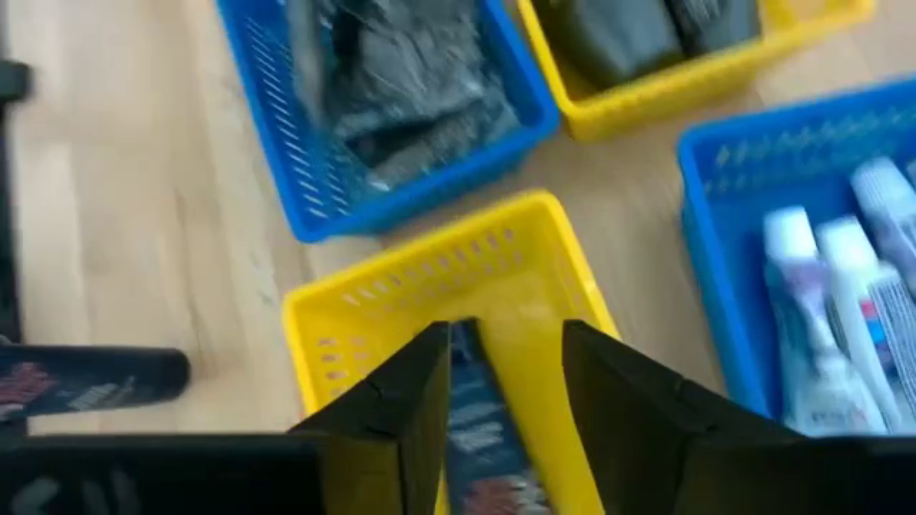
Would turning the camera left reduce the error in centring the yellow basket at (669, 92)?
no
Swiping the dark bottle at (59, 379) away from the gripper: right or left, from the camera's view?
left
